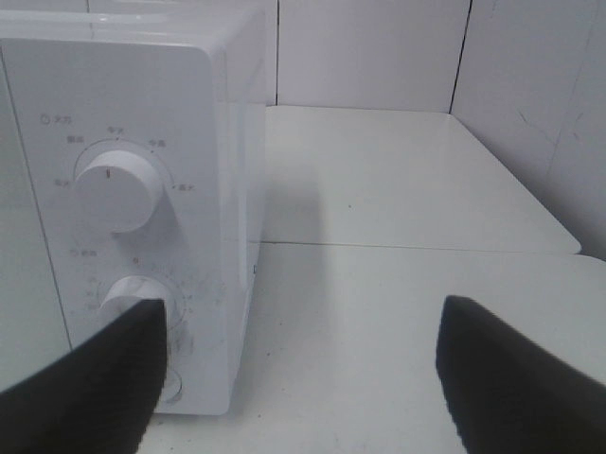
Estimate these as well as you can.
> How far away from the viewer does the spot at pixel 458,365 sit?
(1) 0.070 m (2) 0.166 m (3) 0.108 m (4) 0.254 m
(3)
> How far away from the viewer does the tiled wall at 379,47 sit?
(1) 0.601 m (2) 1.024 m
(2)
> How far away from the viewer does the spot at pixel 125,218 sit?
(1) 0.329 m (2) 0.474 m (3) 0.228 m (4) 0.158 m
(3)
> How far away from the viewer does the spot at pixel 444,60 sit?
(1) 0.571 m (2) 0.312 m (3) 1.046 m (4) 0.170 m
(3)
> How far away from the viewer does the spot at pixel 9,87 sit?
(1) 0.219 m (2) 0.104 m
(1)
